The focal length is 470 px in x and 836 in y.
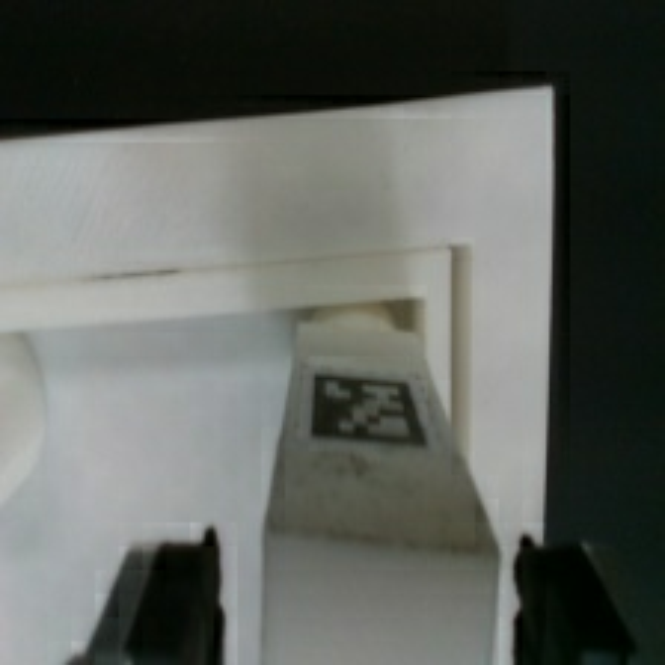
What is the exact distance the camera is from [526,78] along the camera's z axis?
0.137m

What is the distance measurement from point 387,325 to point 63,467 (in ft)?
0.358

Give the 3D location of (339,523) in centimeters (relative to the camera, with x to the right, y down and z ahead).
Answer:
(0.0, 1.6, 6.7)

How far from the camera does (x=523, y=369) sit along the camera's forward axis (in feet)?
0.394

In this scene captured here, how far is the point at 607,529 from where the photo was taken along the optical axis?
0.516 feet

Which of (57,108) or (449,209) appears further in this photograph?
(57,108)

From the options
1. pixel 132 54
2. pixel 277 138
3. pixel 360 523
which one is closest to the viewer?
pixel 360 523

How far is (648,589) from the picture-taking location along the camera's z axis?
6.30 inches

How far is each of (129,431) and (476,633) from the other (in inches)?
4.73

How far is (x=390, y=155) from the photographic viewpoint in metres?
0.113

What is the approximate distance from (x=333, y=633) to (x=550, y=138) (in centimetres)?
8.5

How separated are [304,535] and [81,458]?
117mm

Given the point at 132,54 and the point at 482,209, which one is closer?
the point at 482,209

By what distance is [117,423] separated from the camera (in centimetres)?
15.1

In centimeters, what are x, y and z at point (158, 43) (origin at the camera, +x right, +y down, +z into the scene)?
(-5.2, -4.6, 13.6)

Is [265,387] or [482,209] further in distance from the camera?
[265,387]

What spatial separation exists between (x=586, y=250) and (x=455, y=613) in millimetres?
103

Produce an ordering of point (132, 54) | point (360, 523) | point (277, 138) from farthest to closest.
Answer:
point (132, 54), point (277, 138), point (360, 523)

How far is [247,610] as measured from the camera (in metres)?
0.160

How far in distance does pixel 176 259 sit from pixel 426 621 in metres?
0.079

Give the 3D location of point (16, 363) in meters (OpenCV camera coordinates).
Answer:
(-0.097, 0.006, 0.143)

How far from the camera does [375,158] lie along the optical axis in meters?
0.113

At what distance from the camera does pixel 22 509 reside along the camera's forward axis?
0.506ft
